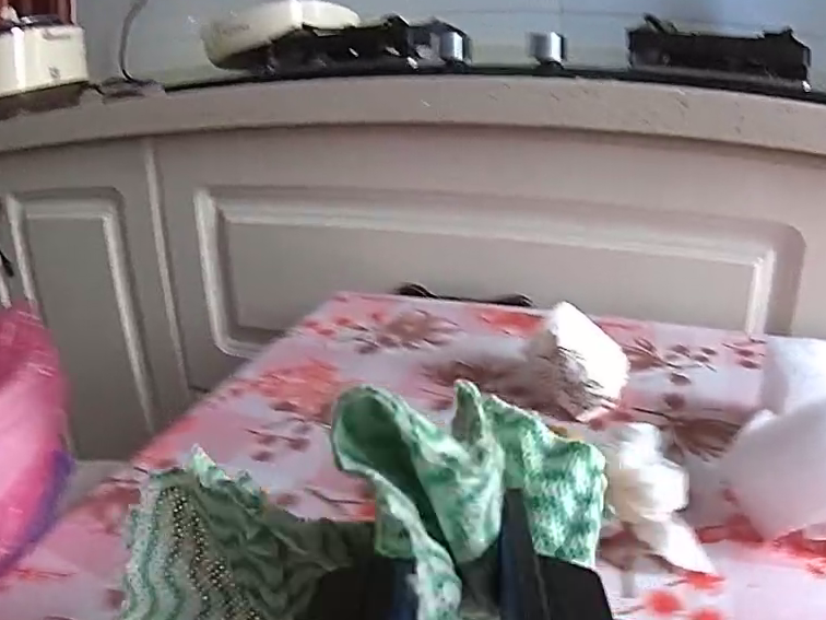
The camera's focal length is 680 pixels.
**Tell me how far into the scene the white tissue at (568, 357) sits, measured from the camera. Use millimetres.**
About 422 millimetres.

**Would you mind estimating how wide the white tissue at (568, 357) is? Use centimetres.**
Maybe 6.7 centimetres.

